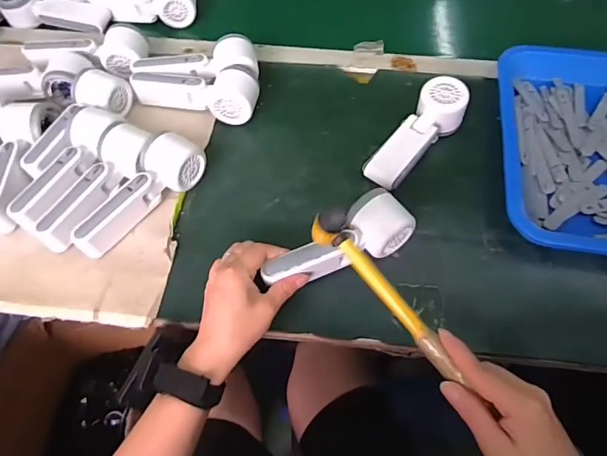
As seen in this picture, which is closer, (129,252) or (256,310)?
(256,310)

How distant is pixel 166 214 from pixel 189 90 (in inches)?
7.02

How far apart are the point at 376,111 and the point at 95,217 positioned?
38.1 cm

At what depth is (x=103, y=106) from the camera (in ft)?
1.831

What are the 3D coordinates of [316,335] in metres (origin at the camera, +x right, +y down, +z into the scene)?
(0.013, 0.108, 0.446)

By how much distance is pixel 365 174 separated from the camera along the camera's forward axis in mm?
536

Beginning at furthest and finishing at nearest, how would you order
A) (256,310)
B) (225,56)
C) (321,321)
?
(225,56)
(321,321)
(256,310)

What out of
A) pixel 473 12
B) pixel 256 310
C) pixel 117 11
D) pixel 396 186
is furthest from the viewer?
pixel 473 12

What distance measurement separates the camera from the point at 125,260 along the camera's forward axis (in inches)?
18.98

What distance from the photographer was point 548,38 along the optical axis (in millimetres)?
1020

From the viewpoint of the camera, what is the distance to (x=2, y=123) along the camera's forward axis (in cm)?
53.8

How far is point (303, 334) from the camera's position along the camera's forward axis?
0.444 m

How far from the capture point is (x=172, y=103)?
0.598m

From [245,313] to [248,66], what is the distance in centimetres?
35.8

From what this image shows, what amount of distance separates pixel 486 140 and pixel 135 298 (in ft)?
1.543

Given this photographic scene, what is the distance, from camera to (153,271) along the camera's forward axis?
18.68 inches

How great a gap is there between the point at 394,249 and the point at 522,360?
16.3cm

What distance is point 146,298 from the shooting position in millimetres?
461

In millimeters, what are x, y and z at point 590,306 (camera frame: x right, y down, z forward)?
(296, 81, 457)

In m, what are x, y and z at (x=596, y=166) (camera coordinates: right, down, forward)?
(0.360, -0.075, 0.543)

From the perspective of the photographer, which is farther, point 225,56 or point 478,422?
point 225,56

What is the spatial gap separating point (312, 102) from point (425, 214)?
0.752 ft
